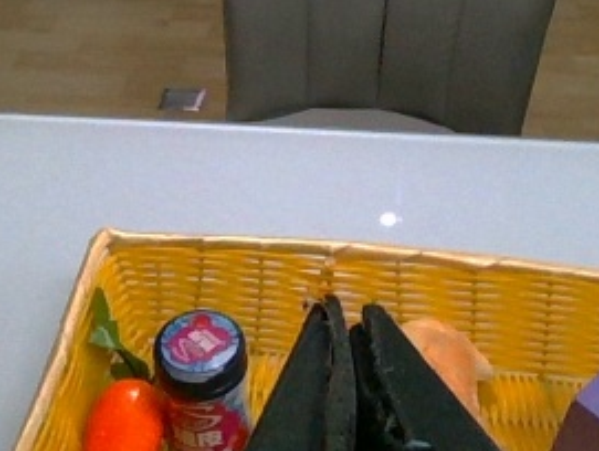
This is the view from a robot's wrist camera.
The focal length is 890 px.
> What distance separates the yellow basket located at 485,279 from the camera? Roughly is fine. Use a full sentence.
The z-distance from the camera to the yellow basket located at 485,279 is 53 centimetres.
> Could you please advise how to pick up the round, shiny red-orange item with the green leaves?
Please grip it gently around its rounded body rather than pulling on the leaves, in case they come loose.
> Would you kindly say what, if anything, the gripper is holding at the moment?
The gripper doesn't appear to be holding anything, as its dark fingers are close together with nothing visible between them.
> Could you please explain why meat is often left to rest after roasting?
Resting lets the juices settle back through the meat, so less is lost when it is carved.
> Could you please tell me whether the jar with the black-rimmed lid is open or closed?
The jar is closed, with its lid on.
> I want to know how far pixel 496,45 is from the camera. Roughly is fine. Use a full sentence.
In this image, the depth of pixel 496,45 is roughly 102 centimetres.
